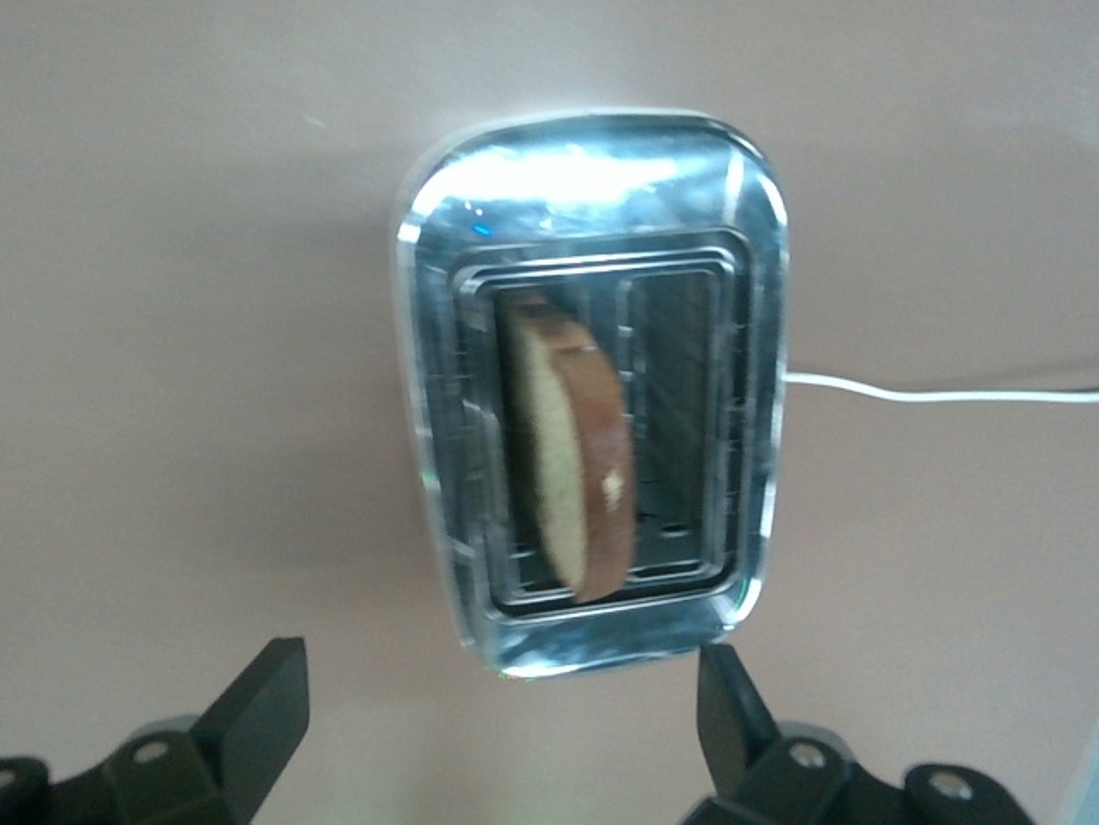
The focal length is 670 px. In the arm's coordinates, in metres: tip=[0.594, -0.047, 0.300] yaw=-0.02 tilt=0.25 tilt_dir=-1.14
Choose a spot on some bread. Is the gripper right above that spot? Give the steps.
Bread: pixel (567, 391)
Going straight down, the gripper lands at: (492, 460)
Gap right in the picture ≈ 0.025 m
Gap up in the picture ≈ 0.043 m
Picture right, in the arm's axes = (cos(yaw), sin(yaw)) = (cos(-0.02), sin(-0.02)) = (1.000, -0.020)
Picture up, in the arm's axes = (-sin(yaw), cos(yaw)) = (0.020, 1.000)
Move = gap right × picture right + gap up × picture up = 0.025 × (1.000, -0.020) + 0.043 × (0.020, 1.000) = (0.026, 0.042) m
New position = tip + move = (0.594, -0.047) + (0.026, 0.042) = (0.620, -0.005) m
Distance to move = √(0.026² + 0.042²) = 0.049 m
Lined up (within 0.02 m)? 0.049 ≥ 0.02, so no
